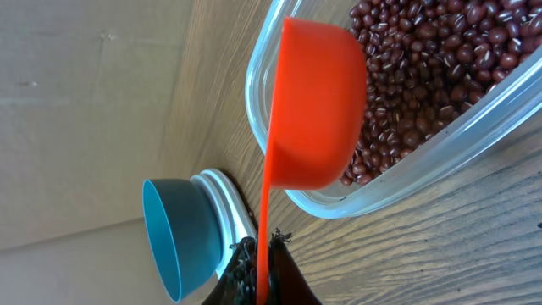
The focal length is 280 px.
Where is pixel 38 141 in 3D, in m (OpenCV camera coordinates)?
(-0.445, -0.020, 0.526)

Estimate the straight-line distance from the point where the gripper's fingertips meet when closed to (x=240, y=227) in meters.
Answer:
0.261

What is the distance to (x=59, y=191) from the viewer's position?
0.689 meters

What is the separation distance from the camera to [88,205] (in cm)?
80.3

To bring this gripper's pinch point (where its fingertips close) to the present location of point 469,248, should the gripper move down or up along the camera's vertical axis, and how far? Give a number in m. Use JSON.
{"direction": "down", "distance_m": 0.022}

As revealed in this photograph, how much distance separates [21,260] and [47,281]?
4.13 inches

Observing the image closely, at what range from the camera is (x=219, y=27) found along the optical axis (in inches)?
14.10

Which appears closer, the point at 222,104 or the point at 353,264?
the point at 353,264

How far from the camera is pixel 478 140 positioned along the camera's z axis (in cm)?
9.0

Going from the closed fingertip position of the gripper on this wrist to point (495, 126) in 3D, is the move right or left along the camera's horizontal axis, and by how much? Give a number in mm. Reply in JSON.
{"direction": "right", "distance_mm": 72}

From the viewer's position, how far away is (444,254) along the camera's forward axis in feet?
0.561

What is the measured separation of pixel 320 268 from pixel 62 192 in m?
0.721

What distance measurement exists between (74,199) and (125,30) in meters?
0.556

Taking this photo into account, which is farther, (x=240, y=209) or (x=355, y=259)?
(x=240, y=209)

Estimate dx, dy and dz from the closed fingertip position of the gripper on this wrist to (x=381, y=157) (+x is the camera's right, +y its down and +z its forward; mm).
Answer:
(62, -32, 56)

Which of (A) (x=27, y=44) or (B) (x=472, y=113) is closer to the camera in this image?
(B) (x=472, y=113)

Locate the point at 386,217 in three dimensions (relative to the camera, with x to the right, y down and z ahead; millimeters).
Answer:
(86, 48, 201)

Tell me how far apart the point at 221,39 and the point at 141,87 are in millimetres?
245

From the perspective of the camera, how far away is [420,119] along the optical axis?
0.136 m

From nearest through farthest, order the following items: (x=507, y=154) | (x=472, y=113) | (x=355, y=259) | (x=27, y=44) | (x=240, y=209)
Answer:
(x=472, y=113) < (x=507, y=154) < (x=355, y=259) < (x=240, y=209) < (x=27, y=44)

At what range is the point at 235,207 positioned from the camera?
0.354 meters

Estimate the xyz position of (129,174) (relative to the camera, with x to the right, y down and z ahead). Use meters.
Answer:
(-0.384, 0.063, 0.757)

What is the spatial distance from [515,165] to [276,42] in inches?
5.61

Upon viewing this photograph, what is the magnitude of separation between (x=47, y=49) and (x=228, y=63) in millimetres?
273

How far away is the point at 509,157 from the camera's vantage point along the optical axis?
13.8 cm

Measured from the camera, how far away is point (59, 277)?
904mm

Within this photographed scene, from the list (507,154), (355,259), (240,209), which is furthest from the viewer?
(240,209)
